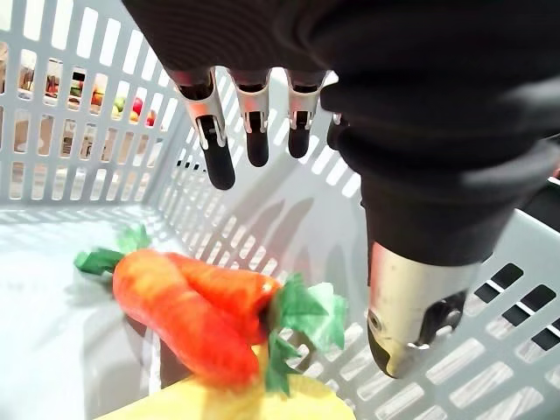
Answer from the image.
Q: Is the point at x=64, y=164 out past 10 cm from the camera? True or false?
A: true
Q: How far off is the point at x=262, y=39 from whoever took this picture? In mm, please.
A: 63 mm
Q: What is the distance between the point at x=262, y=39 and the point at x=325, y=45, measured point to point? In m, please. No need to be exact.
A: 0.02 m
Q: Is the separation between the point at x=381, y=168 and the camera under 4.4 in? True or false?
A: true
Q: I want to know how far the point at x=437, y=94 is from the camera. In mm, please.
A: 46 mm
